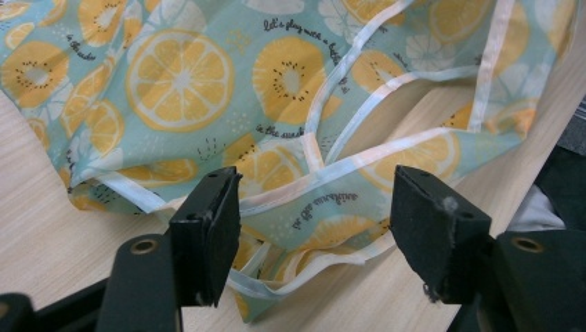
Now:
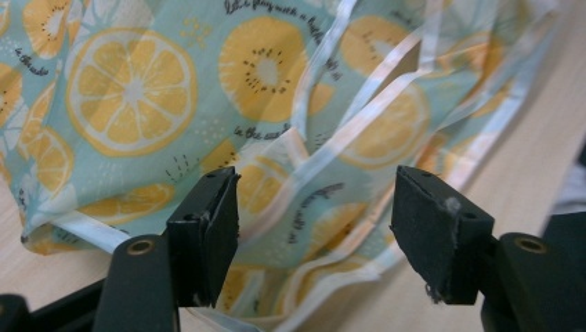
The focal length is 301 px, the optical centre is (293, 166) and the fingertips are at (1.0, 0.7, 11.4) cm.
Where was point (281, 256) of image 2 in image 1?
[282, 234]
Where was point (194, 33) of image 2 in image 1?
[236, 42]
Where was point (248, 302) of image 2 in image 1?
[253, 268]
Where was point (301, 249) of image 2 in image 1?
[303, 237]
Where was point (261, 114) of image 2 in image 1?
[281, 115]
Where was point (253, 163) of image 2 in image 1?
[273, 150]
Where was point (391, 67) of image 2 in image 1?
[392, 89]
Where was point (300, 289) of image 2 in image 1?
[299, 264]
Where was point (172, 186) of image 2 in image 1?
[197, 165]
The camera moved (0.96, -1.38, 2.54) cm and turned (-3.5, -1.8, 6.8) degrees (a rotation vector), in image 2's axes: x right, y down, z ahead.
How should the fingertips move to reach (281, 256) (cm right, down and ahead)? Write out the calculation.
Same point in image 1: (282, 234)
Lens distortion: small
With the camera's turn undone = (282, 234) rotated by (3.5, 1.8, -6.8) degrees = (298, 215)
Parallax in y = 215 - 256 = -41 px
Pixels from centre = 215 - 166 = 49 px
Depth = (focal length * move down - pixels from centre * move ahead) / parallax = (301 * (-1.38) - 49 * 2.54) / (-41) = (-415.38 - 124.46) / (-41) = -539.84 / (-41) = 13.2 cm
Right of the camera = (x - centre x) * depth / focal length = (281 - 293) * 13.2 / 301 = -0.5 cm
Down from the camera = (y - centre y) * depth / focal length = (256 - 166) * 13.2 / 301 = 3.9 cm
Offset = (right, down, depth) - fingertips = (-0.5, 3.9, 13.2) - (1.0, 0.7, 11.4) = (-1.5, 3.2, 1.8) cm
If I closed now, would that point be between the fingertips? no
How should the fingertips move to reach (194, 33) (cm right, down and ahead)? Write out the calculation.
Same point in image 1: (236, 42)
Lens distortion: small
With the camera's turn undone = (236, 42) rotated by (3.5, 1.8, -6.8) degrees = (229, 28)
Parallax in x = 229 - 194 = 35 px
Pixels from centre = 229 - 293 = -64 px
Depth = (focal length * move right - pixels from centre * move ahead) / parallax = (301 * 0.96 - (-64) * 2.54) / 35 = (288.96 - (-162.56)) / 35 = 451.52 / 35 = 12.9 cm
Right of the camera = (x - centre x) * depth / focal length = (194 - 293) * 12.9 / 301 = -4.2 cm
Down from the camera = (y - centre y) * depth / focal length = (33 - 166) * 12.9 / 301 = -5.7 cm
Offset = (right, down, depth) - fingertips = (-4.2, -5.7, 12.9) - (1.0, 0.7, 11.4) = (-5.2, -6.4, 1.5) cm
If I closed now, would that point be between the fingertips? no
